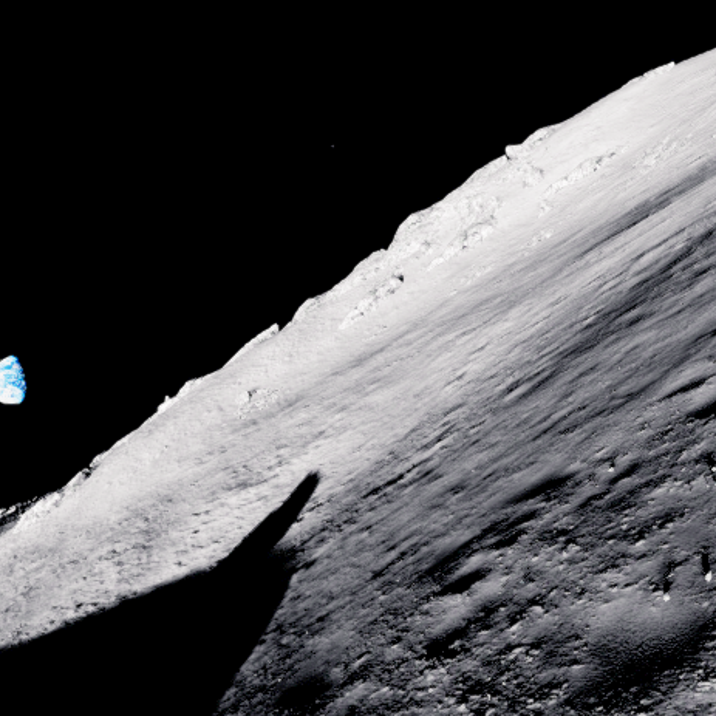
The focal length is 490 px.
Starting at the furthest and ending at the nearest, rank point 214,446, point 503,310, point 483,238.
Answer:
point 483,238, point 214,446, point 503,310

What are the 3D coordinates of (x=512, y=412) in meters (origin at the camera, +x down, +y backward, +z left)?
(1.45, -13.92, -4.18)

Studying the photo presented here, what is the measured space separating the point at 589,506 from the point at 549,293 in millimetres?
25668

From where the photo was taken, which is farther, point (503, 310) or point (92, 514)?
point (92, 514)

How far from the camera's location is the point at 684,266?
14.8m

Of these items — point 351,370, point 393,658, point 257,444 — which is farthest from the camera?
point 351,370

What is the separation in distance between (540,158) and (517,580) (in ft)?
269

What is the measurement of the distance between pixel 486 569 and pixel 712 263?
1110cm

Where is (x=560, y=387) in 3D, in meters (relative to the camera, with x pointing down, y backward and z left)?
(0.69, -12.51, -4.92)

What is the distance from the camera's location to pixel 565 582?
15.8ft

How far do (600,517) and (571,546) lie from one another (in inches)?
19.1

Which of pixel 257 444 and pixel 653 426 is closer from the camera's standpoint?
pixel 653 426

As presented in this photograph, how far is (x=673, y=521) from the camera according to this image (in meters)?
4.58

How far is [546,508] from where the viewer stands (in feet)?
21.7

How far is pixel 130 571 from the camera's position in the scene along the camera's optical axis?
35.3 m

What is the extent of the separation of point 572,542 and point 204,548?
31265mm

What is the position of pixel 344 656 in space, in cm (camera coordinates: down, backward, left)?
(387, -663, 21)

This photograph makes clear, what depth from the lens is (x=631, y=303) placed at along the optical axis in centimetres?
1520

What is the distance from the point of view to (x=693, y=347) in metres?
8.43

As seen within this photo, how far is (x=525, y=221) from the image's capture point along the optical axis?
6583cm

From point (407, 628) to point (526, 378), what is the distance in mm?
12068

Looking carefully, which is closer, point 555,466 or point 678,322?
point 555,466

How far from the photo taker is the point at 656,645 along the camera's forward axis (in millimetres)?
3454
